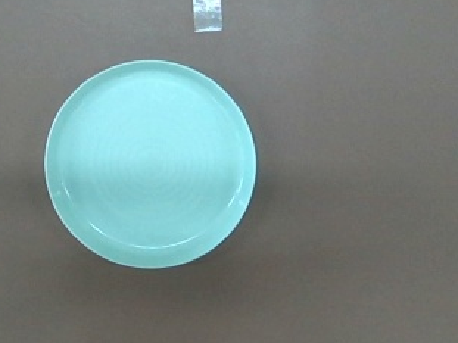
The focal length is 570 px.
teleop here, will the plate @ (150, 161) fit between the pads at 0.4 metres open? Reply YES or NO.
YES.

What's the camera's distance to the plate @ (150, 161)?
51.0 centimetres.

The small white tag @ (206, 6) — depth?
49.2 centimetres.

